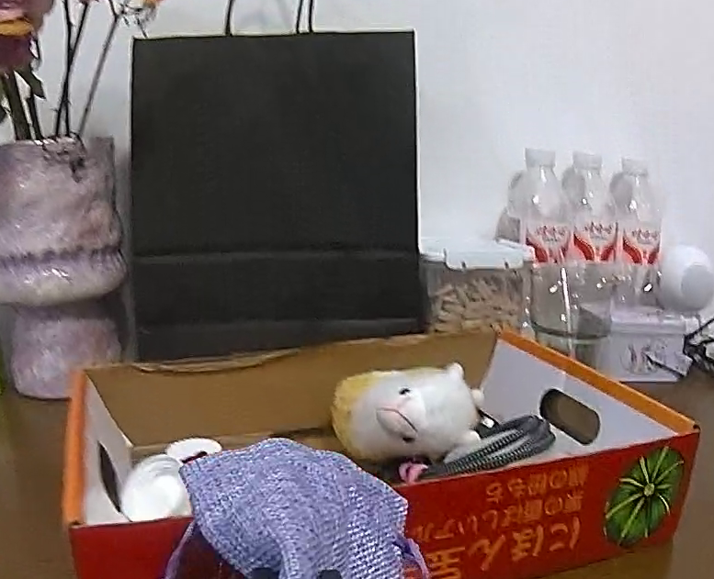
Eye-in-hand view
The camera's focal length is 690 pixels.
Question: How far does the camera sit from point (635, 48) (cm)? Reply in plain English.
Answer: Point (635, 48) has a depth from the camera of 73.6 cm.

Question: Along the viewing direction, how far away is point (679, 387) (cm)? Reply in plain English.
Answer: The distance between the lens and point (679, 387) is 63.6 cm.

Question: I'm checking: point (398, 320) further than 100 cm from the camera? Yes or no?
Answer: No

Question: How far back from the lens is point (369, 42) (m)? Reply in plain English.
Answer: From the lens, point (369, 42) is about 0.580 m away.

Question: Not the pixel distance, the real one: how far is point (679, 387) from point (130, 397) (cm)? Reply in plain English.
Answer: The distance separating point (679, 387) and point (130, 397) is roughly 51.8 cm.

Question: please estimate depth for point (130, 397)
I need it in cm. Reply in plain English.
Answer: Point (130, 397) lies at roughly 45.2 cm from the camera.

